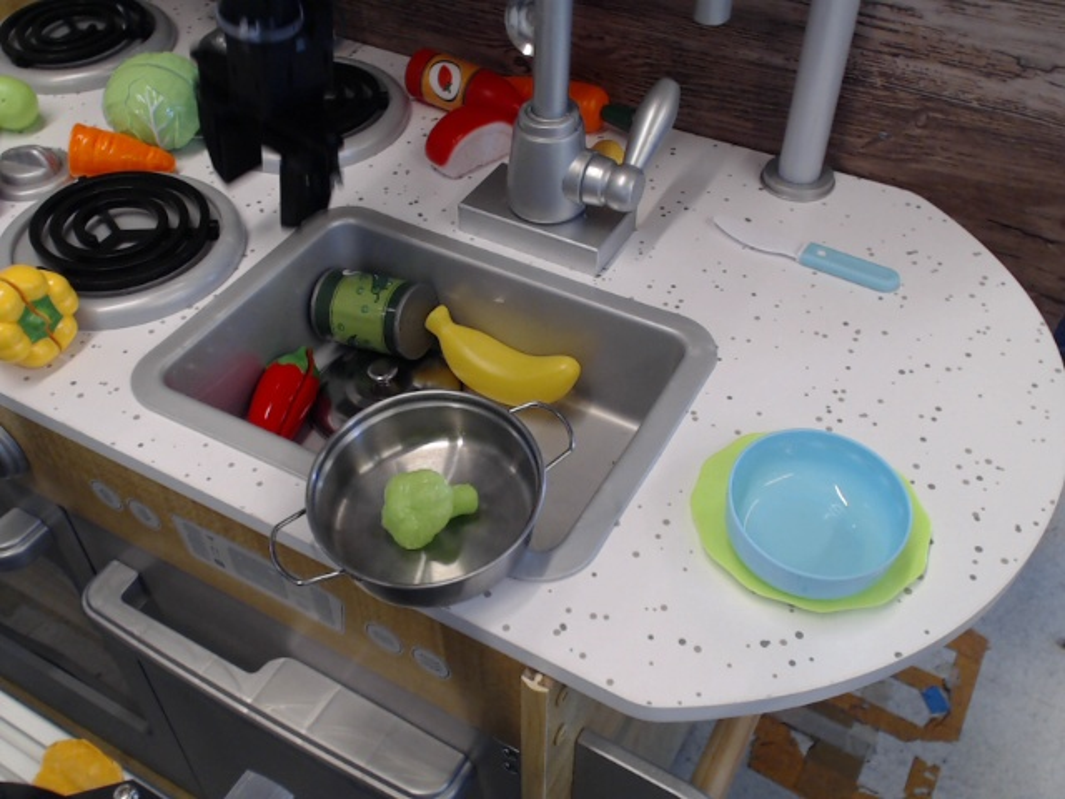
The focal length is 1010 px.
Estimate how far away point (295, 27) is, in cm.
46.7
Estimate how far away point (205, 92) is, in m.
0.521
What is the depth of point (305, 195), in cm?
51.4
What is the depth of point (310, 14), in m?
0.479
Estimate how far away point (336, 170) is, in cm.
50.5
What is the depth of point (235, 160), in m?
0.555
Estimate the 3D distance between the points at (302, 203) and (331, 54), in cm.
7.6
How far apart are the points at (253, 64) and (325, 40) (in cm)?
3.9
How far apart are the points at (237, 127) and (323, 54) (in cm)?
7.6
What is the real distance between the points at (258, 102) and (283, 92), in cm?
1.3
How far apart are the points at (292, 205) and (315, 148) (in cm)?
3.4
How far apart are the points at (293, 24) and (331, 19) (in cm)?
2.7
